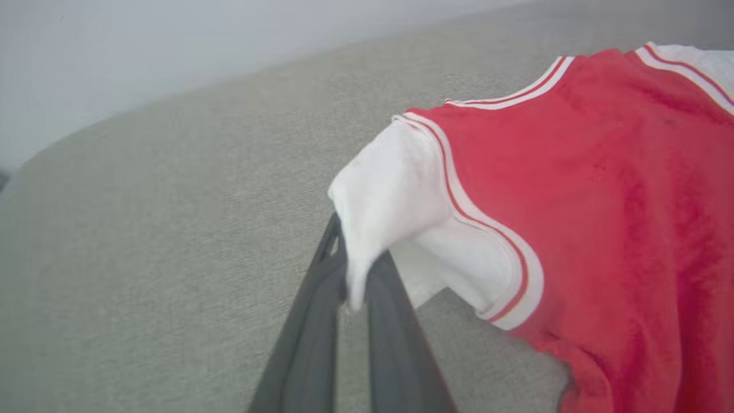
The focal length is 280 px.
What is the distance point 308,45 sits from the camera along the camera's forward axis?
50.2 cm

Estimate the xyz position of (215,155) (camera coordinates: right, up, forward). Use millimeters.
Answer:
(-138, 41, 259)

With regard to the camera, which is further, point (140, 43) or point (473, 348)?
point (140, 43)

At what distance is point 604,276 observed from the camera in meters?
0.169

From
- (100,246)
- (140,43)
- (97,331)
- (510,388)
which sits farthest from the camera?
(140,43)

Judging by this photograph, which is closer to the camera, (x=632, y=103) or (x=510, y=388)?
(x=510, y=388)

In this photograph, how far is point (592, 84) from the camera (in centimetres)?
24.7

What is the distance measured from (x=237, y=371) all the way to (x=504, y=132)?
25.8cm

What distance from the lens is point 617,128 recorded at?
22.0cm

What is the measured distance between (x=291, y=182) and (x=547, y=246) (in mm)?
191

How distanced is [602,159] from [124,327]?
1.205 feet

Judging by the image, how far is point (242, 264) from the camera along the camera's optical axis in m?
0.197

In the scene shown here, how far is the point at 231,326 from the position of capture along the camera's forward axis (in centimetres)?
17.7

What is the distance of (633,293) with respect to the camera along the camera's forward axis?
161 mm

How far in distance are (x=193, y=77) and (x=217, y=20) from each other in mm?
114

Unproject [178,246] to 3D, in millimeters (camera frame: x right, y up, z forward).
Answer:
(-142, -36, 211)

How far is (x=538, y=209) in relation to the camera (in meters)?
0.193

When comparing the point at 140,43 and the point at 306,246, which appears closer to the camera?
the point at 306,246

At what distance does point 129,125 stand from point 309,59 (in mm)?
222

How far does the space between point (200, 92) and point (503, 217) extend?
352mm

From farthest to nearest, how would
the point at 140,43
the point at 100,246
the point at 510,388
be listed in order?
1. the point at 140,43
2. the point at 100,246
3. the point at 510,388

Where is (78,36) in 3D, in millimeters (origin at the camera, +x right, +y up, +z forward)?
(-430, 245, 392)

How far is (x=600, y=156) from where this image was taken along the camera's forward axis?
210 millimetres
